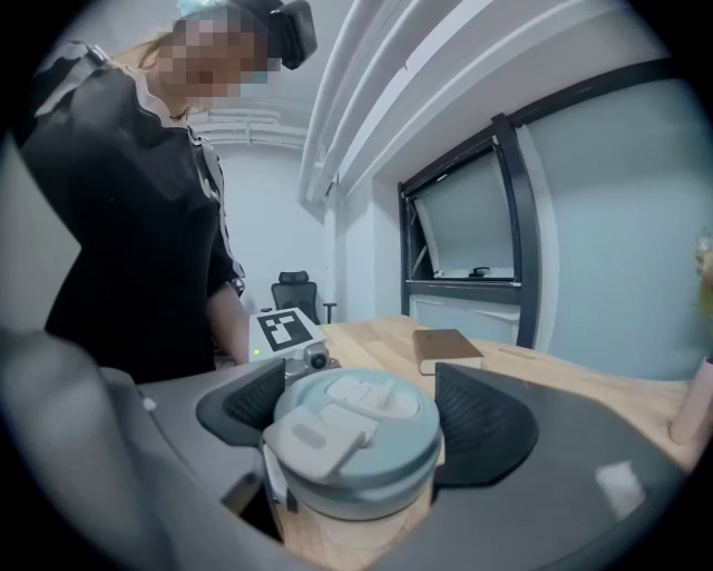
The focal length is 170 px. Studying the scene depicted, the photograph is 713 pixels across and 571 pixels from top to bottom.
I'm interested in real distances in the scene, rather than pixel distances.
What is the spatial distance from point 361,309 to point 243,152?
263.9 centimetres

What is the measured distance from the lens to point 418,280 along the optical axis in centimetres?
139.0

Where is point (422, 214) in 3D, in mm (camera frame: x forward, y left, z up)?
(1342, -551, 588)

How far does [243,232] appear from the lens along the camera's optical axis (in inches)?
70.89

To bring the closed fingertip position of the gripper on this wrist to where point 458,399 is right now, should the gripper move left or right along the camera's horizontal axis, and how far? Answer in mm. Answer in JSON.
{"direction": "right", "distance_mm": 55}

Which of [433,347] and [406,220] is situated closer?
[433,347]

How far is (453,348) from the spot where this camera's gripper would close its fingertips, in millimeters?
415

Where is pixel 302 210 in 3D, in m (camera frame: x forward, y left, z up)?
(2.118, 0.774, 0.988)

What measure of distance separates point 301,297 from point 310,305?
14.1 centimetres

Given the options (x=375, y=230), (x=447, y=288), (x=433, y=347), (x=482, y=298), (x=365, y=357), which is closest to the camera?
(x=433, y=347)

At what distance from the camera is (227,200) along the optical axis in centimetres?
168.8

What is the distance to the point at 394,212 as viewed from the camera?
1.36m

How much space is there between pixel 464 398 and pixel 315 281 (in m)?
2.22

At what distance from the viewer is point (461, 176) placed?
37.21 inches

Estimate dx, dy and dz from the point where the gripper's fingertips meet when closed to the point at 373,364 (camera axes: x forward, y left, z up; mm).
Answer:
(328, -47, -172)

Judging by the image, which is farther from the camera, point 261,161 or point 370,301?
point 261,161

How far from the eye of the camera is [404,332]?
0.69m

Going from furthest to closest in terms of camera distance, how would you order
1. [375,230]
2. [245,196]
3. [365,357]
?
[245,196] → [375,230] → [365,357]

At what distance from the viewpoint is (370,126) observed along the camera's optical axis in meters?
0.98

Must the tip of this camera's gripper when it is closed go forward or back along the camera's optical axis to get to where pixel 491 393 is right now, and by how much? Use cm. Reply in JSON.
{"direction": "back", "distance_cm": 5.8}

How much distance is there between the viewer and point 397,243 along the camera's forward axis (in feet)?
4.51

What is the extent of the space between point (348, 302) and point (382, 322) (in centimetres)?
105.7

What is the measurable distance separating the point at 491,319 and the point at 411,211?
1036 mm

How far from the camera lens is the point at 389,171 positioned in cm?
116.3

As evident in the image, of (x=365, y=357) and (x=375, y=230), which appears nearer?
(x=365, y=357)

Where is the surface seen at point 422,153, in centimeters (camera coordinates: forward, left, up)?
(92.4, -42.8, 87.0)

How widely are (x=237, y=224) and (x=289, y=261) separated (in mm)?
814
